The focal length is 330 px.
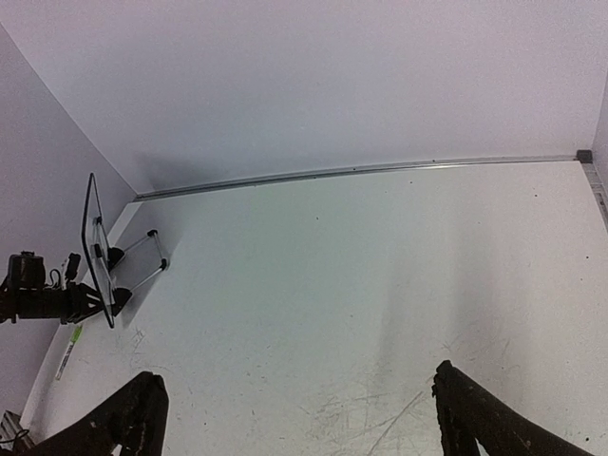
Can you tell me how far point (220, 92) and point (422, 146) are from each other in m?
0.383

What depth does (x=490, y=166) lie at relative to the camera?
475mm

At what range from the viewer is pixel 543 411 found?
9.57 inches

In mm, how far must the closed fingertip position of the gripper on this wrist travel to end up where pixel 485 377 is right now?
313

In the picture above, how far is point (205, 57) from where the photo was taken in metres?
0.510

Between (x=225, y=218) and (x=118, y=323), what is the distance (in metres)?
0.314

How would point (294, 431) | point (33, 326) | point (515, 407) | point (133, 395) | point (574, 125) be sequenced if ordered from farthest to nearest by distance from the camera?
1. point (33, 326)
2. point (574, 125)
3. point (294, 431)
4. point (515, 407)
5. point (133, 395)

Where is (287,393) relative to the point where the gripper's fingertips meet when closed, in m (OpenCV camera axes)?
(-0.015, 0.156, 0.285)

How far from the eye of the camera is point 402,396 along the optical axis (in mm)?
325

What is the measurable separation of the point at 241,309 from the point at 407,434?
301 millimetres

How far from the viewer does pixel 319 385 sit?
0.372 meters

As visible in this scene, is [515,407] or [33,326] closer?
[515,407]

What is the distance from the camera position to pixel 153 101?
622 millimetres

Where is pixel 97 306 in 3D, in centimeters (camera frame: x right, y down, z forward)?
(-40.5, 15.5, 56.8)

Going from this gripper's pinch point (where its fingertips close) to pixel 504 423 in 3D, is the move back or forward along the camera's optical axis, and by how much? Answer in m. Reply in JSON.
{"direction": "back", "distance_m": 0.036}

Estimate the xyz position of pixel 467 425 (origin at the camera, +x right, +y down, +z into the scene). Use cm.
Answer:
(4.9, 5.7, 7.4)

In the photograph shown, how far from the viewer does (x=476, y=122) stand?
467 mm

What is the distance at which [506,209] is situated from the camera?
16.33 inches

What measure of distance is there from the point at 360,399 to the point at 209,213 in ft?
1.620

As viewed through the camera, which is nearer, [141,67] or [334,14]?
[334,14]

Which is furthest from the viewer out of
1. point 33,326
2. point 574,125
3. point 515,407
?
point 33,326

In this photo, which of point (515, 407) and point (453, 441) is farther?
point (515, 407)

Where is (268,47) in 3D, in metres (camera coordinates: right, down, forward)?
(-0.046, -0.293, 0.472)

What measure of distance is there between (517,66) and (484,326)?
37.1 cm

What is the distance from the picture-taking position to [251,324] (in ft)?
1.533

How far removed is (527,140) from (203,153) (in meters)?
0.666

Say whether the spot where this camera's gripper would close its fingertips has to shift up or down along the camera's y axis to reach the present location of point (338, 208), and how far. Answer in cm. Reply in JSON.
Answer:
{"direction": "up", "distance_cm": 8.7}
